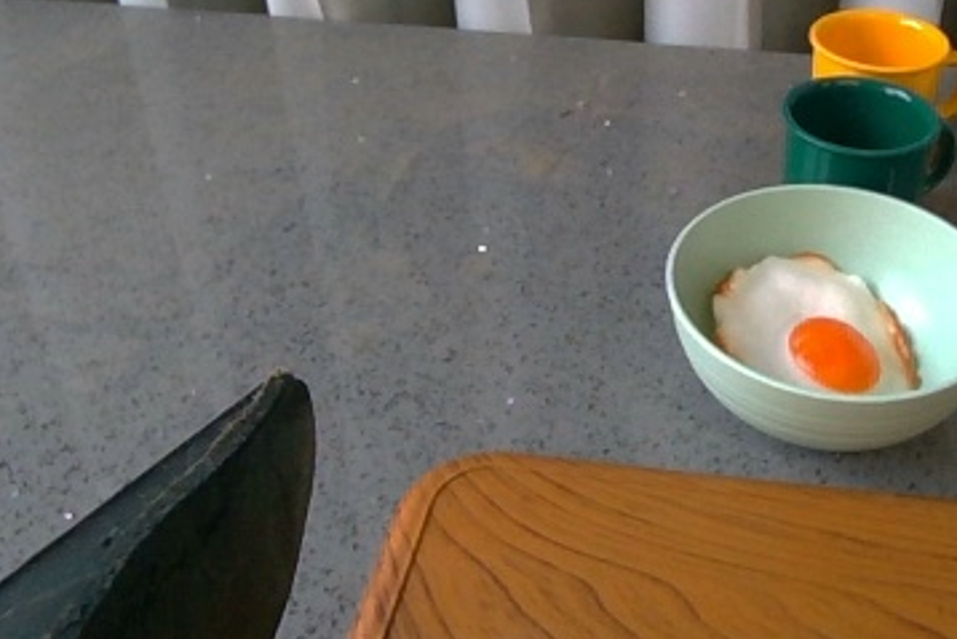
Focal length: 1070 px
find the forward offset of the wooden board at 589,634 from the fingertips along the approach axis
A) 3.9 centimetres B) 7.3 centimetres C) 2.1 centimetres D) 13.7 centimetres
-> D
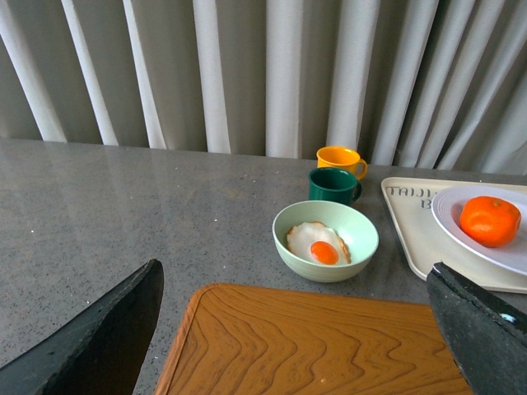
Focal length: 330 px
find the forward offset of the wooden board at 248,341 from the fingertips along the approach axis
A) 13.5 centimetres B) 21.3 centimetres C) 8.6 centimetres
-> A
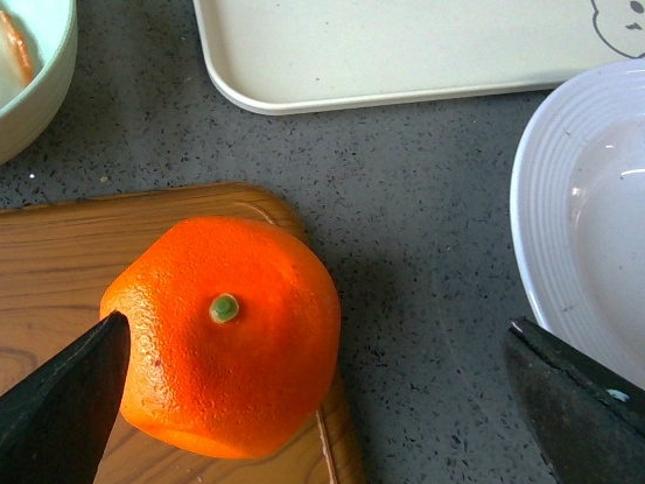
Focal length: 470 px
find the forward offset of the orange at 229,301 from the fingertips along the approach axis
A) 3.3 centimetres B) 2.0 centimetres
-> B
